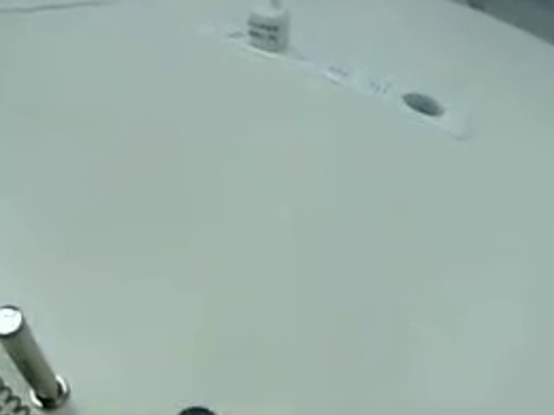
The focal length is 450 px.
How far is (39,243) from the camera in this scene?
0.216m

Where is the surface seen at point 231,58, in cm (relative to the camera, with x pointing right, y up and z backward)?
(-4.1, 14.4, -41.6)

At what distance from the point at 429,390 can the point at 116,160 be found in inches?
9.00

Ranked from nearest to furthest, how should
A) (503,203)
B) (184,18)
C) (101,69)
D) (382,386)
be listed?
(382,386)
(503,203)
(101,69)
(184,18)

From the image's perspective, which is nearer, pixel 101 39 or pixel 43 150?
pixel 43 150

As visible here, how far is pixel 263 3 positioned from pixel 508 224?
1.465ft

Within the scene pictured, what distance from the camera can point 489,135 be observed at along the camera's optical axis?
1.237ft

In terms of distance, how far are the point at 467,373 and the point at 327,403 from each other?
0.244 ft

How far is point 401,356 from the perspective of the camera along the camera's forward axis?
0.652 ft

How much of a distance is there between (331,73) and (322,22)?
162mm

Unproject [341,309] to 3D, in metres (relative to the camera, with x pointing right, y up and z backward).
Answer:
(0.033, -0.050, -0.215)

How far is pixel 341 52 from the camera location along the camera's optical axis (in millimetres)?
467

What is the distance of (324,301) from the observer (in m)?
0.217

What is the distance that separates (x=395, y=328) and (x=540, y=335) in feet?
0.308

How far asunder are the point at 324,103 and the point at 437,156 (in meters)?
0.104

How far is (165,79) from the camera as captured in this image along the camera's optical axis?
37.0 centimetres

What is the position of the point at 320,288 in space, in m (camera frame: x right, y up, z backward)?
(0.022, -0.040, -0.223)

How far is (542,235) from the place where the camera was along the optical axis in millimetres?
282

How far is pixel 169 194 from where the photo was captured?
0.260 m

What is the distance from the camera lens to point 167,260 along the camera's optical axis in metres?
0.222

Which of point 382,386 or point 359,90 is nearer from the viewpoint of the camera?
point 382,386

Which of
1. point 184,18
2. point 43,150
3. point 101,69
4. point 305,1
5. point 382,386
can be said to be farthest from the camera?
point 305,1
